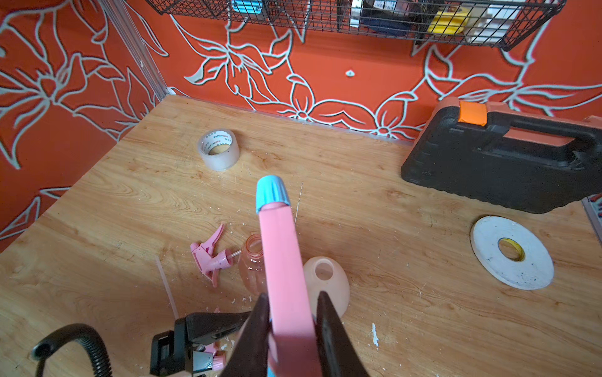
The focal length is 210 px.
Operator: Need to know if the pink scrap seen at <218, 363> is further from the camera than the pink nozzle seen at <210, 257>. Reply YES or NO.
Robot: NO
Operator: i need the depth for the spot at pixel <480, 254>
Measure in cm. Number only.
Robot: 38
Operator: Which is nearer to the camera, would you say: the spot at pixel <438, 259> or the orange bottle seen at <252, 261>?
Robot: orange bottle seen at <252, 261>
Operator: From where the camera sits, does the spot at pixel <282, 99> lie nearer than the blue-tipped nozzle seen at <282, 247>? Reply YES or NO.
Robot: NO
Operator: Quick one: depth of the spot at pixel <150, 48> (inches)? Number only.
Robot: 25
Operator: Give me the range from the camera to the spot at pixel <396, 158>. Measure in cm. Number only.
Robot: 53
